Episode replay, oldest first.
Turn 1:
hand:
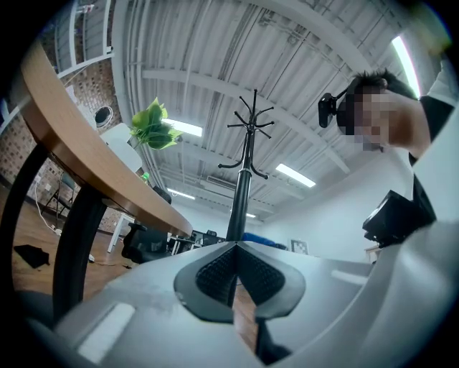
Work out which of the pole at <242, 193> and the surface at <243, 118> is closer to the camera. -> The pole at <242, 193>
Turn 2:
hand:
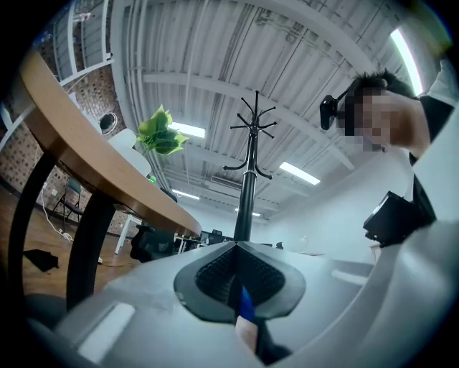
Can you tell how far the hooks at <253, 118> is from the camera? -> Approx. 2.1 ft
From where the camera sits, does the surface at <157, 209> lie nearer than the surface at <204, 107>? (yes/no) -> Yes
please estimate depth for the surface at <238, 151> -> Approx. 9.2 ft
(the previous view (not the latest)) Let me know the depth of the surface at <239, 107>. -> Approx. 6.0 ft
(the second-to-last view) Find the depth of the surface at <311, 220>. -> Approx. 9.4 ft
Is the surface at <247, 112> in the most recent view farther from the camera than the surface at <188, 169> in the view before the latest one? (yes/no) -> No
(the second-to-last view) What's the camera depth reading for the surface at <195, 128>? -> Approx. 5.6 ft
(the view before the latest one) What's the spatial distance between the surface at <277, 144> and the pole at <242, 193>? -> Approx. 8.1 ft
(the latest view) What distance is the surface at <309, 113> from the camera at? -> Approx. 5.3 ft
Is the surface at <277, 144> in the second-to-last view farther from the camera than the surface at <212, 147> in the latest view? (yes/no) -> No
